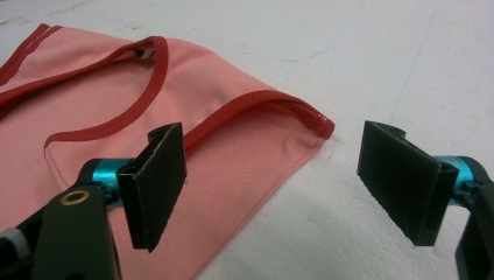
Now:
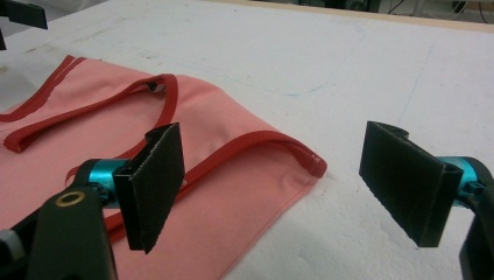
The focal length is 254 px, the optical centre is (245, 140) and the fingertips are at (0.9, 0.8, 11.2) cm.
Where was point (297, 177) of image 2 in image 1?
[302, 139]
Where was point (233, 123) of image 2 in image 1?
[231, 83]
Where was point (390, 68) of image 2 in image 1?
[393, 33]
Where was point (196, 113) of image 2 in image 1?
[189, 77]
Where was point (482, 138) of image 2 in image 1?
[493, 96]
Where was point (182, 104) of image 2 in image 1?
[173, 69]
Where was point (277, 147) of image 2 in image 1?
[280, 107]
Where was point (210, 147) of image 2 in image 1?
[206, 110]
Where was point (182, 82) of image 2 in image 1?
[172, 45]
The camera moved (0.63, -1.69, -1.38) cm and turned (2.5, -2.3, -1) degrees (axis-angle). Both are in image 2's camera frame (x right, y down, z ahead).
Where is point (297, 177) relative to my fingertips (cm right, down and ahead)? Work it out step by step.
In image 1: (302, 139)
Lens distortion: small
With the camera's turn undone = (302, 139) rotated by (-2.5, 2.3, 1) degrees = (313, 151)
Shift in y = 151 - 177 = -26 px
Pixels from centre = 151 - 140 = 11 px
Depth = (focal length · move down - pixels from centre · move ahead) / shift = (254 · (-1.69) - 11 · (-1.38)) / (-26) = (-429.26 - (-15.18)) / (-26) = -414.08 / (-26) = 15.9 cm
Right of the camera = (x - centre x) · depth / focal length = (297 - 245) · 15.9 / 254 = 3.3 cm
Down from the camera = (y - centre y) · depth / focal length = (177 - 140) · 15.9 / 254 = 2.3 cm
From the fingertips = (right, down, depth) - fingertips = (3.3, 2.3, 15.9) - (0.9, 0.8, 11.2) = (2.4, 1.5, 4.7) cm
If I closed now, would that point be between the fingertips? no
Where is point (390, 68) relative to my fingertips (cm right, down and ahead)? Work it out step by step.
In image 1: (393, 33)
Lens distortion: small
With the camera's turn undone = (393, 33) rotated by (-2.5, 2.3, 1) degrees = (406, 46)
Shift in y = 46 - 68 = -22 px
Pixels from centre = 46 - 140 = -94 px
Depth = (focal length · move down - pixels from centre · move ahead) / shift = (254 · (-1.69) - (-94) · (-1.38)) / (-22) = (-429.26 - 129.72) / (-22) = -558.98 / (-22) = 25.4 cm
Right of the camera ≈ 14.7 cm
Down from the camera ≈ -7.3 cm
From the fingertips = (right, down, depth) - fingertips = (14.7, -7.3, 25.4) - (0.9, 0.8, 11.2) = (13.8, -8.1, 14.2) cm
If I closed now, would that point be between the fingertips? no
